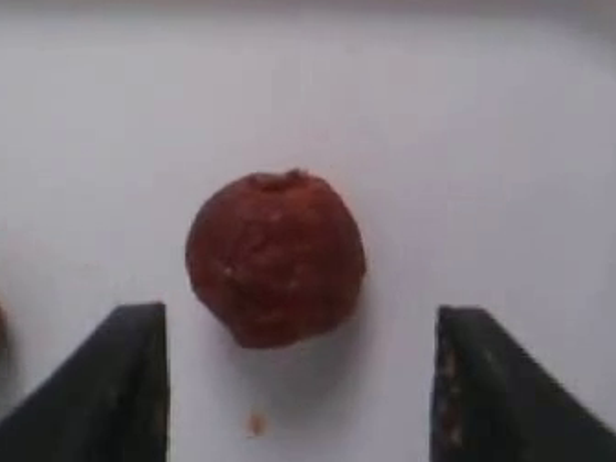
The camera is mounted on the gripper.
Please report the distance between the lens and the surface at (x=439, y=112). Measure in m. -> 0.141
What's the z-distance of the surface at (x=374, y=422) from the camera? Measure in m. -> 0.156
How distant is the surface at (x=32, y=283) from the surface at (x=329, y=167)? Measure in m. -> 0.060
